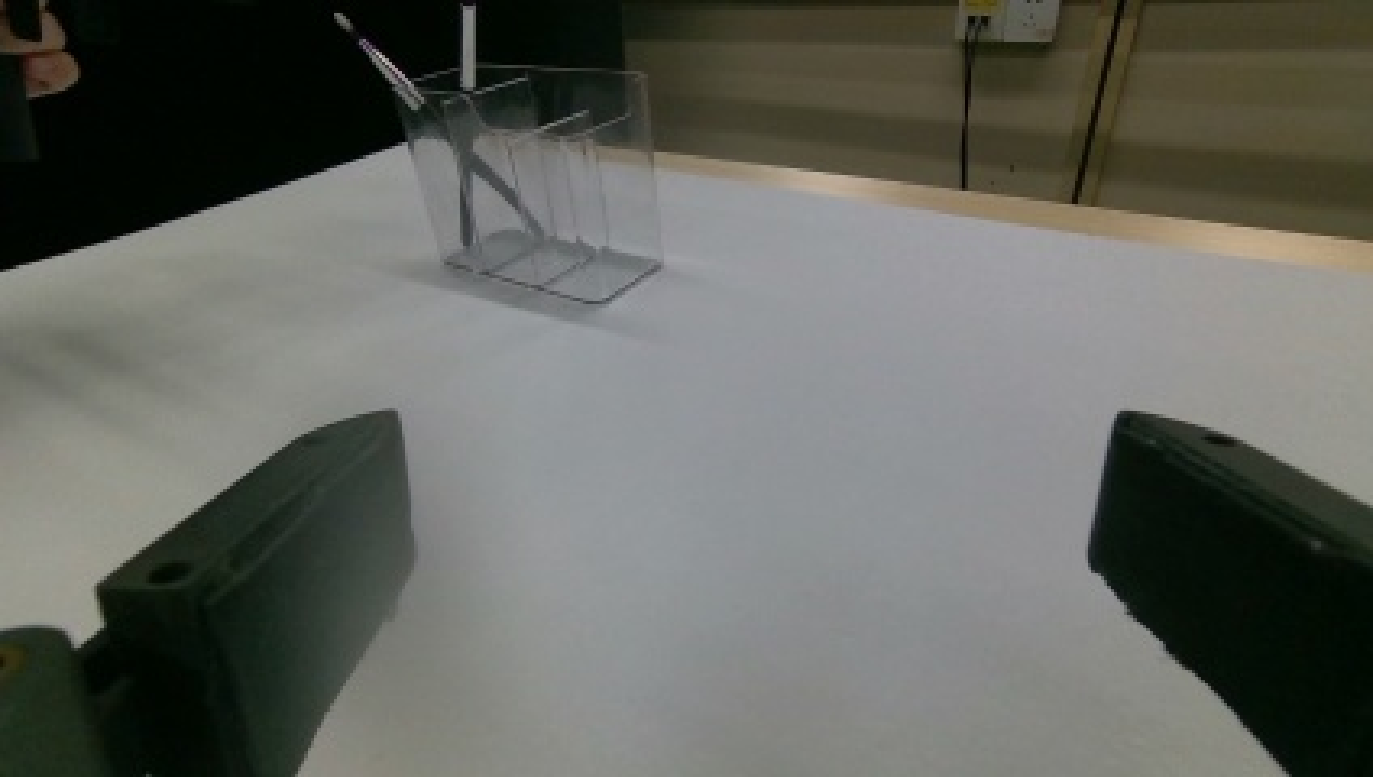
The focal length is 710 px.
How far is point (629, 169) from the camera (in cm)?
34.6
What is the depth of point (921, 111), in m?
1.415
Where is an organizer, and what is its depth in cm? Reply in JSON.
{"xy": [535, 186], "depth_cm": 33.6}
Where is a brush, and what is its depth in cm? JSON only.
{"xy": [396, 76], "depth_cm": 35.8}
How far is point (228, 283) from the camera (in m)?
0.423
